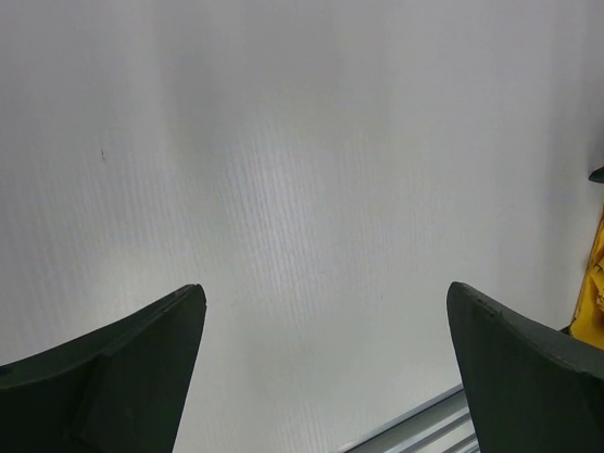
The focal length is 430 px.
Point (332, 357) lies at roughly 34.5 cm from the camera.
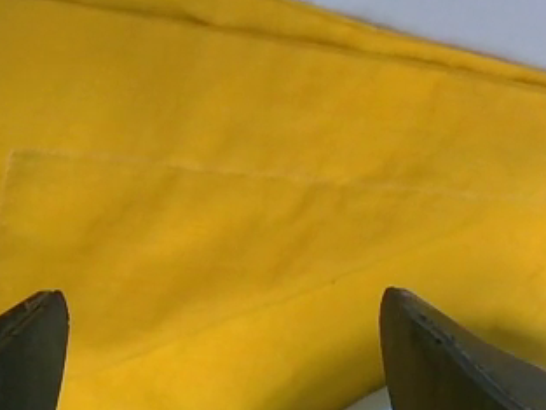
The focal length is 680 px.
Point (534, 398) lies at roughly 8.8 cm from the camera.
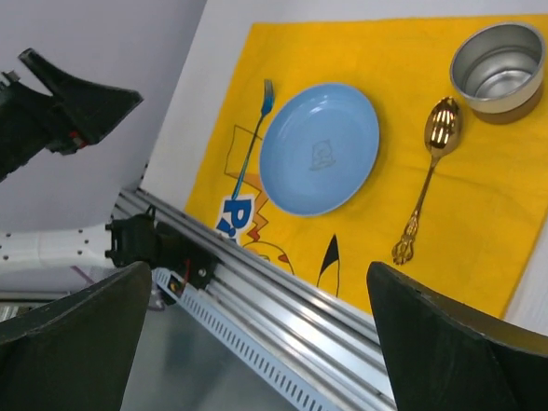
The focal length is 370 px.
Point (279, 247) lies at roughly 56.5 cm from the camera.
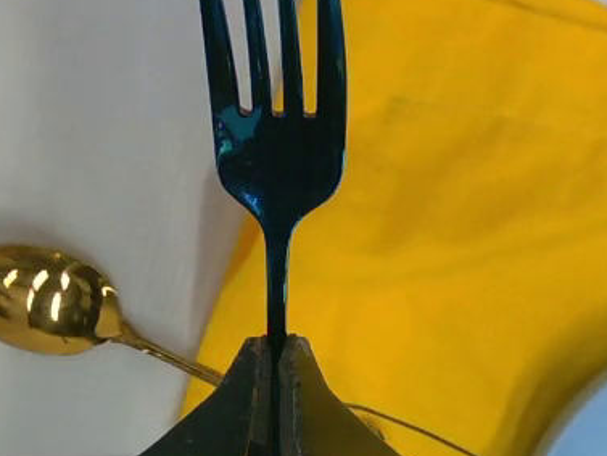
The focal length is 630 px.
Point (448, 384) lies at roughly 29.5 cm from the camera.
